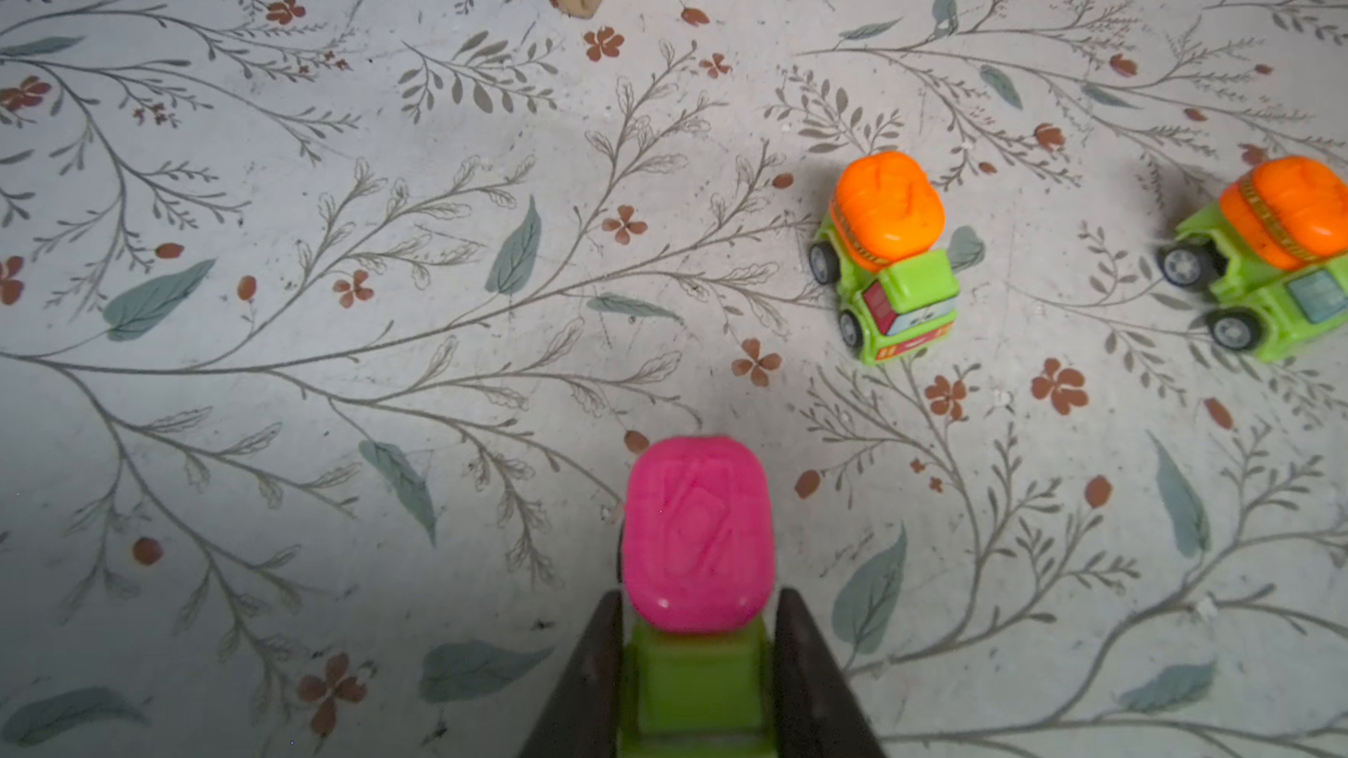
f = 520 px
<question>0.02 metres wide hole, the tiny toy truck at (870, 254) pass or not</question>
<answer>no</answer>
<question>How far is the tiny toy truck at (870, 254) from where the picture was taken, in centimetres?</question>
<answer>14.2 centimetres</answer>
